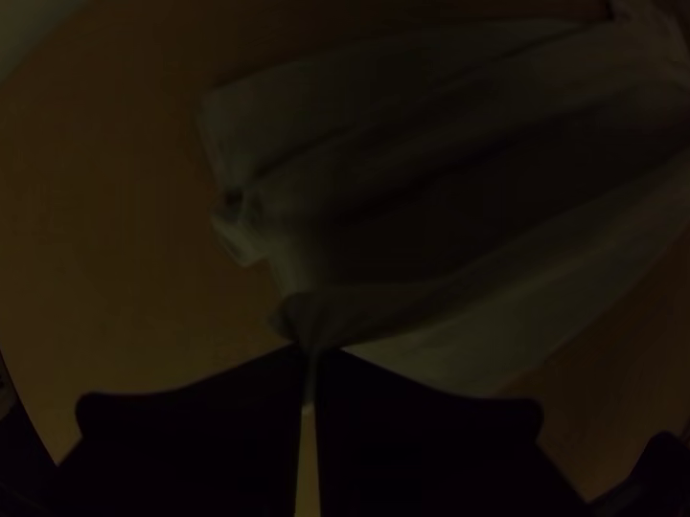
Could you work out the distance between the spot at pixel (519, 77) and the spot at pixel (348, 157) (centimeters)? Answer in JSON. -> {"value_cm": 13.1}
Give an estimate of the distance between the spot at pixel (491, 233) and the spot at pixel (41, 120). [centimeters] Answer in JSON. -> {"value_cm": 33.9}
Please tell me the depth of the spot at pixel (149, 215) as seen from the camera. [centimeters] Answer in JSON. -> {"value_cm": 17.2}
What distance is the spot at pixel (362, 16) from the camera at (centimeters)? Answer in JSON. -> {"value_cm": 17.9}
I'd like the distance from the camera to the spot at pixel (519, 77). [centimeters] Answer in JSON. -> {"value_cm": 16.8}
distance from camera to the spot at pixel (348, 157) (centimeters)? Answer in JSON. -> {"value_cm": 15.9}
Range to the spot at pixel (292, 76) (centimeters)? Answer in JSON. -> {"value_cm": 16.0}
